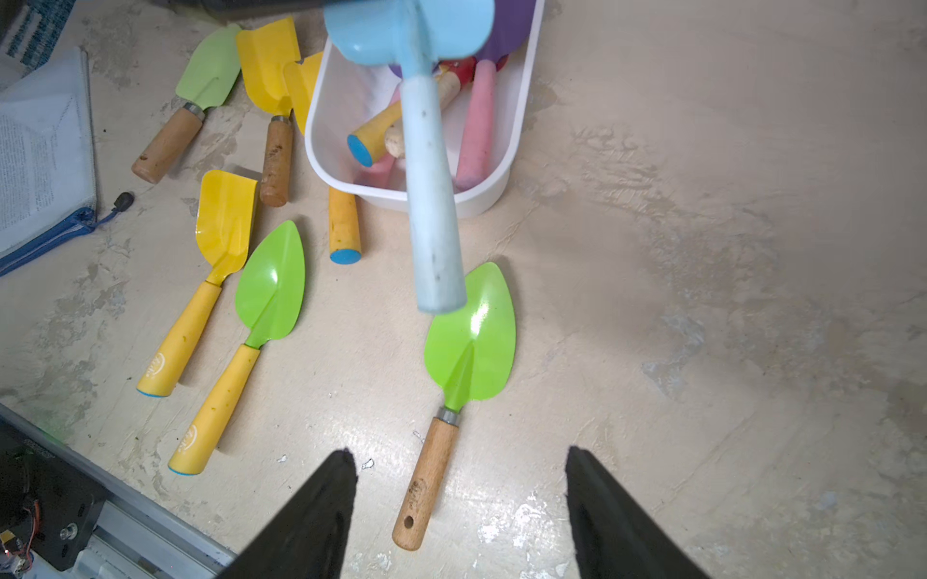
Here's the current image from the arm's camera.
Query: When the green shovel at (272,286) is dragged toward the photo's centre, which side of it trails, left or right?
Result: left
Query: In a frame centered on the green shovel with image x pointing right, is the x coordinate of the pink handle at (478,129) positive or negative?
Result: positive
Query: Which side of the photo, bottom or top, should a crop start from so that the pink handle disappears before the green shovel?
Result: top
